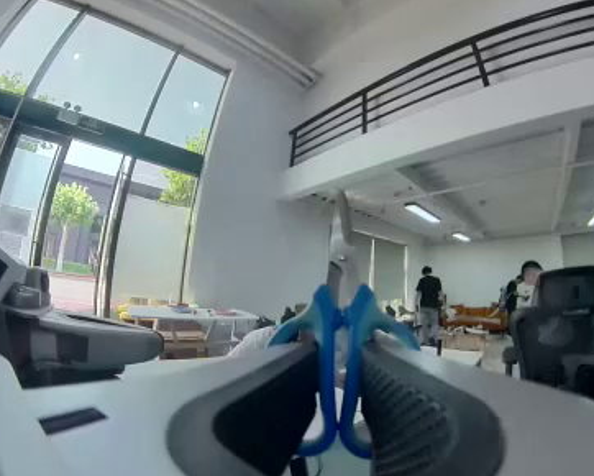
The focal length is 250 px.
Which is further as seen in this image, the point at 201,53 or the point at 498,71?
the point at 201,53

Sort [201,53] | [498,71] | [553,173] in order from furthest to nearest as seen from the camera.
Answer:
[201,53] > [553,173] > [498,71]

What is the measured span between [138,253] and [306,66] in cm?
399.8

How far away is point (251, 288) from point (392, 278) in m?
4.098

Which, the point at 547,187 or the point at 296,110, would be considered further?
the point at 296,110

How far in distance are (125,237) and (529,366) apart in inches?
154.07

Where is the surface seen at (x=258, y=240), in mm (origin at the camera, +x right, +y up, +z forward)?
(-590, -40, 3837)

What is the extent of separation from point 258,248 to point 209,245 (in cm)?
74.8

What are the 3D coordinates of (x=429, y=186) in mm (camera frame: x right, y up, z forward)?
(1878, 740, 3176)

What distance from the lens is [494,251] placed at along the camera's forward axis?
16.203 feet

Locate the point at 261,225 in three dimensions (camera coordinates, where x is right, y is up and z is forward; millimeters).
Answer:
(-548, 187, 3876)

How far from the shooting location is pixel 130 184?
303.0 centimetres

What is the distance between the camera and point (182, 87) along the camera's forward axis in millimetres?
3391

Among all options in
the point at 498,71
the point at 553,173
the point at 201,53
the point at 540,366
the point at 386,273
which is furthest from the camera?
the point at 386,273

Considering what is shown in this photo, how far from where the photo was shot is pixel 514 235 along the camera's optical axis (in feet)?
15.203

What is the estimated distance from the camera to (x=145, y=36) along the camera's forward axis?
9.781 feet

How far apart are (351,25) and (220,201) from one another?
3.527 m

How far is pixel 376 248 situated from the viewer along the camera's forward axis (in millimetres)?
5907

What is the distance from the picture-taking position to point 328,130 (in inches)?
137.59

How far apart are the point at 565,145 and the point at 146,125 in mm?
5090

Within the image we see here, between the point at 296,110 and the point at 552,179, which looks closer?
the point at 552,179

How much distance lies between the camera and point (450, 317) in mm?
5589

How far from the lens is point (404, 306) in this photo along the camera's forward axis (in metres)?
6.454
